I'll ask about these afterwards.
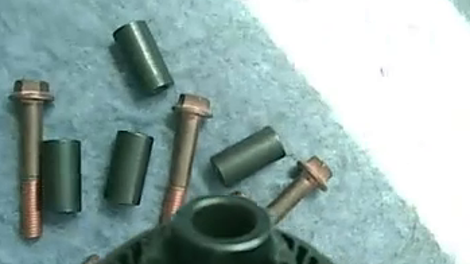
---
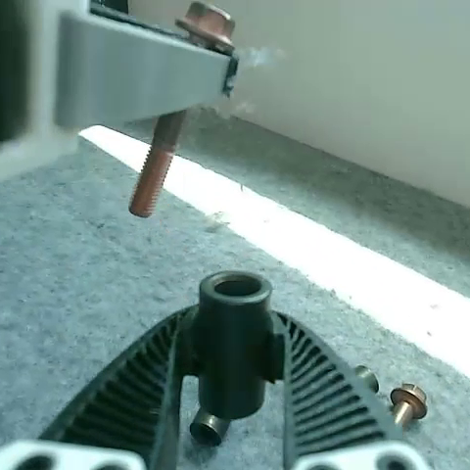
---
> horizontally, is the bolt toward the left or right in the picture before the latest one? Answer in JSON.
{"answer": "left"}
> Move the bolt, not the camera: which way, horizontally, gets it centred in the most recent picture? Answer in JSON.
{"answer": "left"}
